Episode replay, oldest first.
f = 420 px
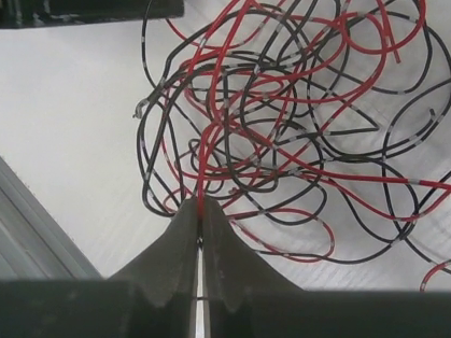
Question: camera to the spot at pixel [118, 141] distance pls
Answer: 9.6 in

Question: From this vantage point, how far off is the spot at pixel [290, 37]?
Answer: 8.0 in

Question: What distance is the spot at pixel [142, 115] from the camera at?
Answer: 9.3 in

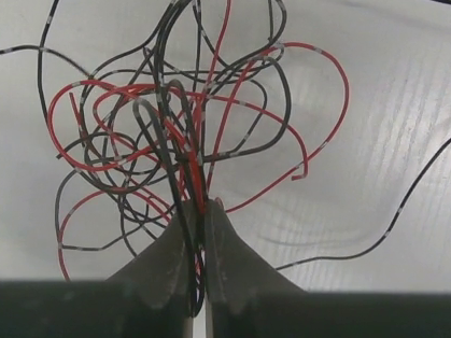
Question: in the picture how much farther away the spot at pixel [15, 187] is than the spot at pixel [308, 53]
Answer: 2.1 in

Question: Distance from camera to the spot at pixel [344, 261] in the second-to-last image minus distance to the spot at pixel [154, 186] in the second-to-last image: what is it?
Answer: -1.5 in

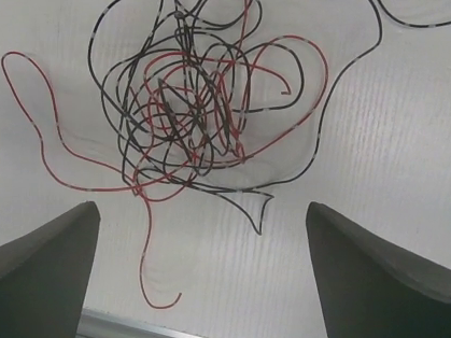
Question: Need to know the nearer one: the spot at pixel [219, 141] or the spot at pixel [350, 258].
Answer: the spot at pixel [350, 258]

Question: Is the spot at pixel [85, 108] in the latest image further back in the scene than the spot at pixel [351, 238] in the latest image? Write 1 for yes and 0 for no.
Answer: 1

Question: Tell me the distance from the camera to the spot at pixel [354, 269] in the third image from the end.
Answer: 7.8 in

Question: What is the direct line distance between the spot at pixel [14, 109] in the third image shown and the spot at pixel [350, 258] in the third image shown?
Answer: 10.9 in

